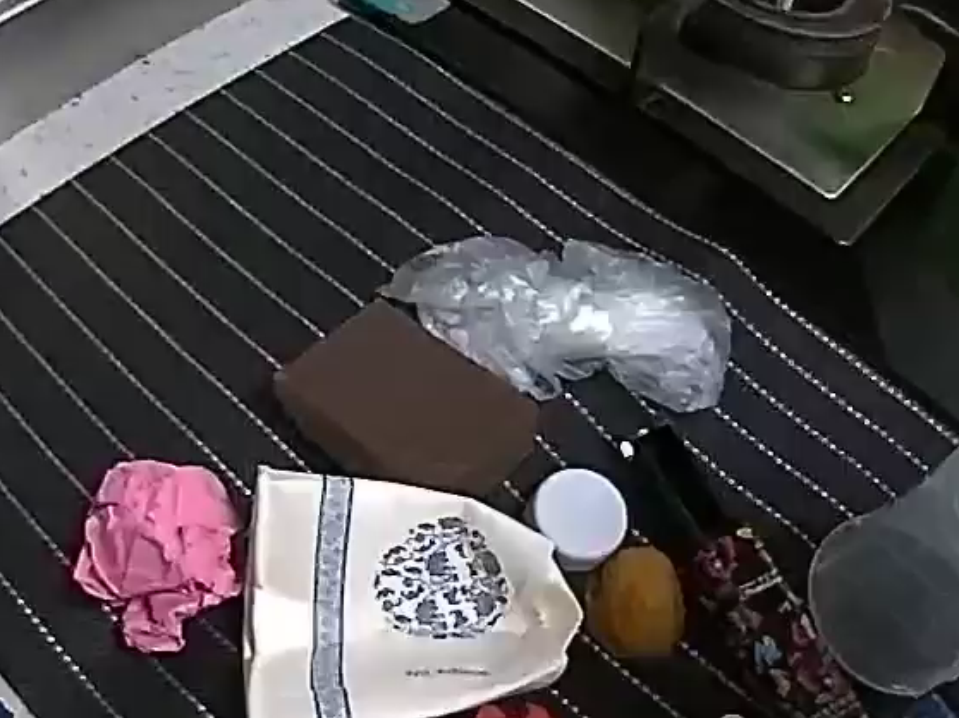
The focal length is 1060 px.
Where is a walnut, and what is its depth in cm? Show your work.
Location: (636, 603)
Opposite edges: (637, 541), (637, 660)
Size in pixels = 660 - 541 = 119 px
Actual size: about 3.7 cm
Depth = focal length * actual size / size in pixels = 1060 * 3.7 / 119 = 33.0 cm
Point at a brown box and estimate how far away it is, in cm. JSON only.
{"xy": [409, 392], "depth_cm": 33.4}
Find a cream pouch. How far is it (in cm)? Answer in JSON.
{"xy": [401, 603], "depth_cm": 30.8}
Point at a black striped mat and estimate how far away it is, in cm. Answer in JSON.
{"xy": [143, 346], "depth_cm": 37.0}
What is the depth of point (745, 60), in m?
0.46
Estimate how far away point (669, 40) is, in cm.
42.2
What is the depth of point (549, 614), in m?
0.30
